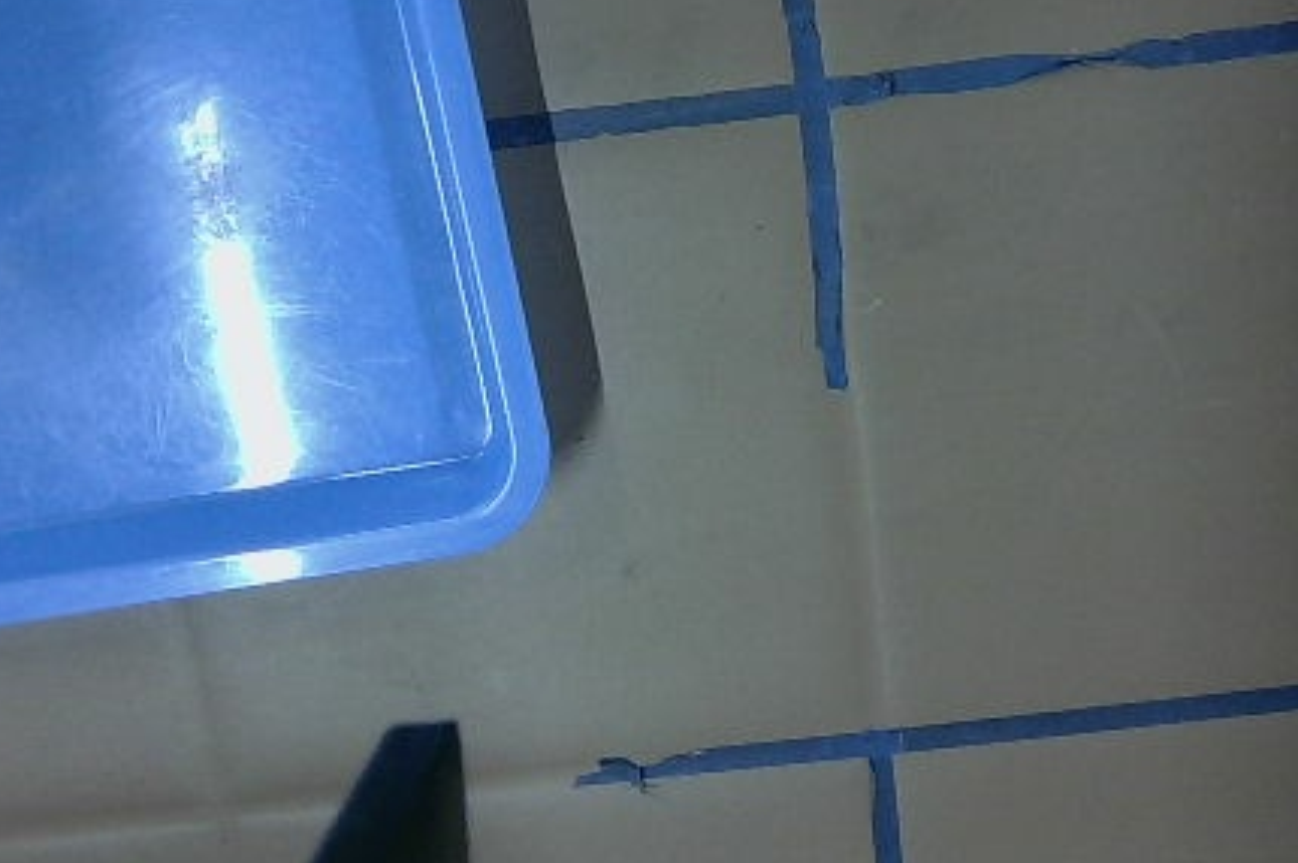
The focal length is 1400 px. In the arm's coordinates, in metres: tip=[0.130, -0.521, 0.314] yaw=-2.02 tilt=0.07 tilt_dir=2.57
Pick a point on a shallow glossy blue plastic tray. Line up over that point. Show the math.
Shallow glossy blue plastic tray: pixel (164, 318)
Where the gripper would land: (825, 264)
Offset right in the image ~ -0.225 m
Offset up in the image ~ -0.014 m
Image right, in the arm's axes = (cos(yaw), sin(yaw)) = (cos(-2.02), sin(-2.02)) = (-0.434, -0.901)
Image up, in the arm's axes = (-sin(yaw), cos(yaw)) = (0.901, -0.434)
Move = offset right * image right + offset up * image up = -0.225 * (-0.434, -0.901) + (-0.014) * (0.901, -0.434) = (0.085, 0.209) m
Target = tip + move = (0.130, -0.521) + (0.085, 0.209) = (0.215, -0.312) m
Length of the move = sqrt(0.085**2 + 0.209**2) = 0.226 m
Lined up before the move (within 0.02 m)? 0.226 >= 0.02, so no
